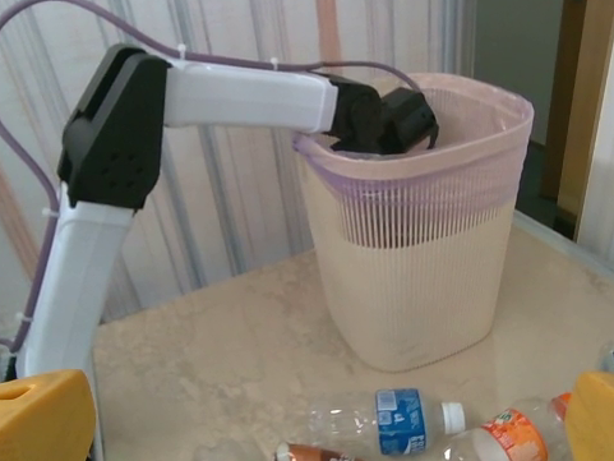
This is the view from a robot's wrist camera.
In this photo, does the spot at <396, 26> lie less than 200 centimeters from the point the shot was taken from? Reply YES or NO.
YES
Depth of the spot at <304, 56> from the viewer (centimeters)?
79.3
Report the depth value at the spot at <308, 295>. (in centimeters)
77.9
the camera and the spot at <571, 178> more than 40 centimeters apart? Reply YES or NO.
YES
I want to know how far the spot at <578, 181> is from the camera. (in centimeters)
84.7
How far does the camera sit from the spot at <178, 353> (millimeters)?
711
